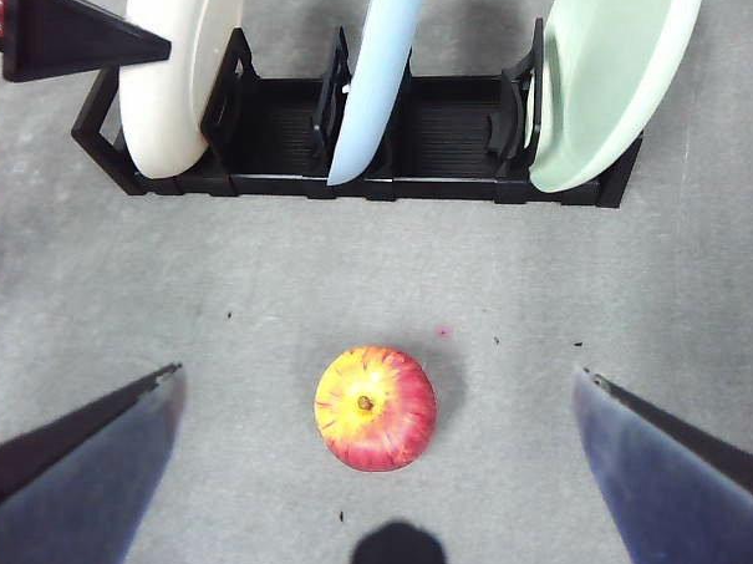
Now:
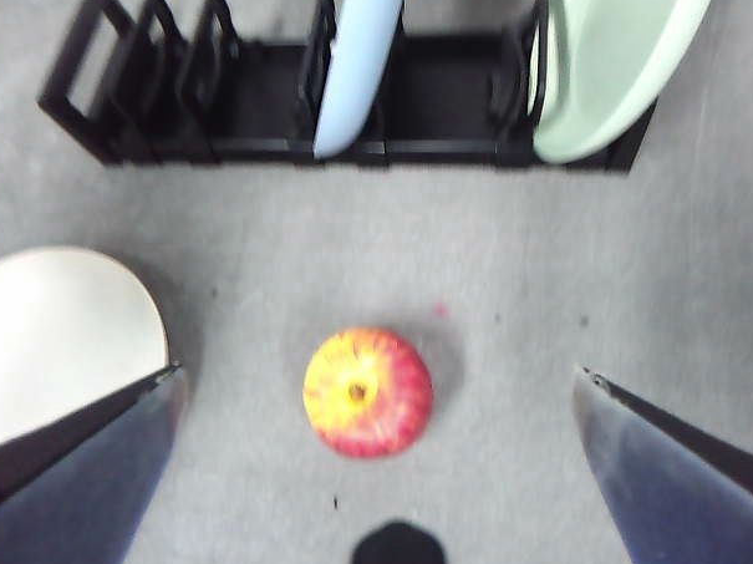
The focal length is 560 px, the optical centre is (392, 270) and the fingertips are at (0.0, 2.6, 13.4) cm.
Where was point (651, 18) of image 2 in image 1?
[634, 63]
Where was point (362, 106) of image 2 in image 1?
[374, 140]
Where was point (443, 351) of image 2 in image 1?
[446, 371]
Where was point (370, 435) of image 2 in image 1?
[377, 444]
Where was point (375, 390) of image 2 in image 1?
[383, 401]
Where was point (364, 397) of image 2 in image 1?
[372, 408]
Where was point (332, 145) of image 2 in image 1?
[345, 175]
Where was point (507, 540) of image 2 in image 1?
[506, 553]
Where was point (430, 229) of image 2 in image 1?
[433, 257]
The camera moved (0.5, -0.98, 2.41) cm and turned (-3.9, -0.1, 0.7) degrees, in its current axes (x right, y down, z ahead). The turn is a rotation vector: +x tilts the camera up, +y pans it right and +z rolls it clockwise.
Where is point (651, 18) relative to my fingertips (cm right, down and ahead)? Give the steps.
Same point in image 1: (634, 63)
Lens distortion: small
Without the rotation = (634, 63) rotated by (3.9, 0.1, -0.7) degrees = (639, 15)
Parallax in x = 639 - 651 = -12 px
Pixels from centre = 639 - 392 = 247 px
Depth = (focal length * move right - pixels from centre * move ahead) / parallax = (560 * 0.5 - 247 * 2.41) / (-12) = (280 - 595.27) / (-12) = -315.27 / (-12) = 26.3 cm
Right of the camera = (x - centre x) * depth / focal length = (651 - 392) * 26.3 / 560 = 12.2 cm
Down from the camera = (y - centre y) * depth / focal length = (18 - 270) * 26.3 / 560 = -11.8 cm
From the fingertips = (right, down, depth) - fingertips = (12.2, -11.8, 26.3) - (0.0, 2.6, 13.4) = (12.2, -14.4, 12.9) cm
If I closed now, would that point be between the fingertips? no
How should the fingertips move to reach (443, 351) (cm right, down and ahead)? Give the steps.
Same point in image 1: (446, 371)
Lens distortion: small
Without the rotation = (446, 371) rotated by (3.9, 0.1, -0.7) degrees = (447, 331)
Parallax in y = 331 - 351 = -20 px
Pixels from centre = 331 - 270 = 61 px
Depth = (focal length * move down - pixels from centre * move ahead) / parallax = (560 * (-0.98) - 61 * 2.41) / (-20) = (-548.8 - 147.01) / (-20) = -695.81 / (-20) = 34.8 cm
Right of the camera = (x - centre x) * depth / focal length = (443 - 392) * 34.8 / 560 = 3.2 cm
Down from the camera = (y - centre y) * depth / focal length = (351 - 270) * 34.8 / 560 = 5.0 cm
From the fingertips = (right, down, depth) - fingertips = (3.2, 5.0, 34.8) - (0.0, 2.6, 13.4) = (3.2, 2.4, 21.4) cm
If I closed now, would that point be between the fingertips? no
